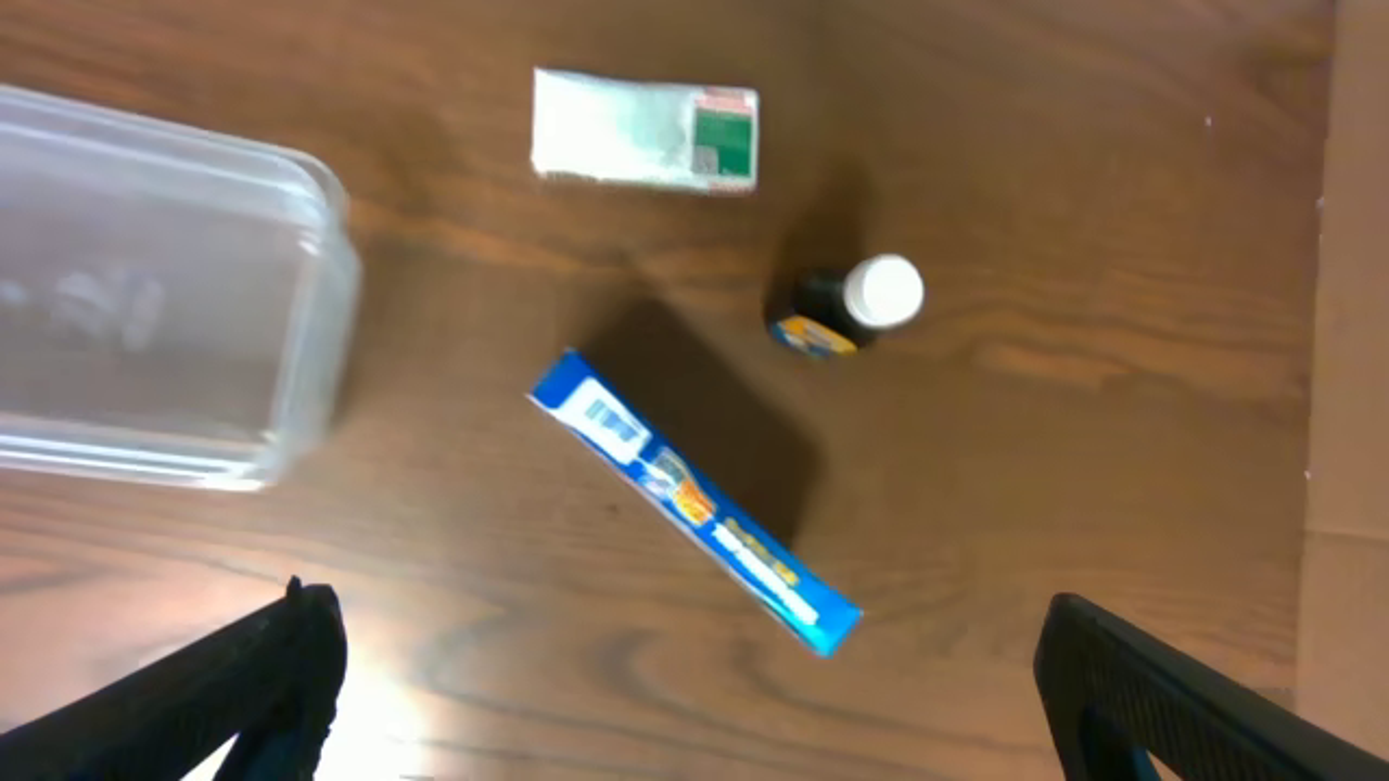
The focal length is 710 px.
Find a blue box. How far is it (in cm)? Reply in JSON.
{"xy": [571, 393], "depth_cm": 28.3}
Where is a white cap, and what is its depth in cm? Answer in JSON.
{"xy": [884, 289], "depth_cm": 30.8}
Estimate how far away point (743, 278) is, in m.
0.408
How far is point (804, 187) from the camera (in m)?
0.421
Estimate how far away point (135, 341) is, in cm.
33.6
